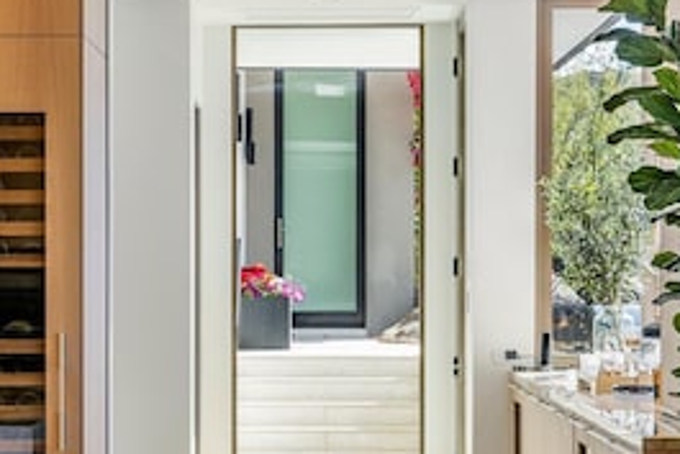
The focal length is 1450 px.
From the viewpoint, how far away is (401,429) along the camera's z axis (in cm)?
916

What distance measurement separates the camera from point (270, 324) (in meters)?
9.73

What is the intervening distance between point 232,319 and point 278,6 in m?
1.69

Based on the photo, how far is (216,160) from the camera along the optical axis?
7849 mm

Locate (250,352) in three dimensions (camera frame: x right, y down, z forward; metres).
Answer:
(-0.59, 0.83, 9.48)

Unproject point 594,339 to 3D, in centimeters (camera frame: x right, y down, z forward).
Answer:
(120, 54, 695)

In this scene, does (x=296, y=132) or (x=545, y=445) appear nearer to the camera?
(x=545, y=445)

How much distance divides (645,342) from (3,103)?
12.4 feet

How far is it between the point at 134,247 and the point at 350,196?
12.4 feet

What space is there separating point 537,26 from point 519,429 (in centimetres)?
198

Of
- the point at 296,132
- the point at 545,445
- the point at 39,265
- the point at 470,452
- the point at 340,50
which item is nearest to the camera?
the point at 39,265

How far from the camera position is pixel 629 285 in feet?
22.2

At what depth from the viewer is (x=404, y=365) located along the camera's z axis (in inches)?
365

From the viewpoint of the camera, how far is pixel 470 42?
7.18 m

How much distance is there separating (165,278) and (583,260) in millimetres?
2006

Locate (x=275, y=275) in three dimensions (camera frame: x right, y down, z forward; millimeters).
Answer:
(-468, 355, 10495)

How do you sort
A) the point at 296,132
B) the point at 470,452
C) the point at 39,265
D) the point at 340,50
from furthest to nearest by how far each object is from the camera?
the point at 296,132, the point at 340,50, the point at 470,452, the point at 39,265

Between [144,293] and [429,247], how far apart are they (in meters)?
1.65

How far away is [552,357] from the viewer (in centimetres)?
708

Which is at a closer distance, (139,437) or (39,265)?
(39,265)

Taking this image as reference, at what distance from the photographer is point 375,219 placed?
10758 mm

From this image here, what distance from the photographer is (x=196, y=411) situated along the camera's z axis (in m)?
7.63

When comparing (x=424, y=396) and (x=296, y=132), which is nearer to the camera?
(x=424, y=396)
